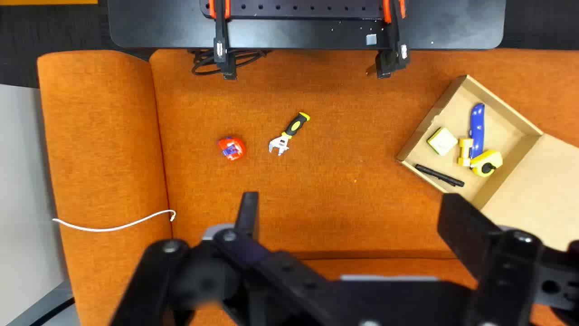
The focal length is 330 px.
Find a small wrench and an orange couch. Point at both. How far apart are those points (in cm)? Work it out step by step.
Small wrench: pixel (278, 143), depth ≈ 81.8 cm
Orange couch: pixel (139, 117), depth ≈ 74.9 cm
Gap across the image ≈ 31.6 cm
Depth gap = 81.8 - 74.9 = 6.9 cm
Total distance = sqrt(gap across the image^2 + depth gap^2) = sqrt(31.6^2 + 6.9^2) = 32.3 cm
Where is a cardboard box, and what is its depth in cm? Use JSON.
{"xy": [525, 197], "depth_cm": 79.3}
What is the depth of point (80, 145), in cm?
71.0
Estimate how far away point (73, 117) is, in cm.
70.1
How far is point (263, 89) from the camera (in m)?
0.808
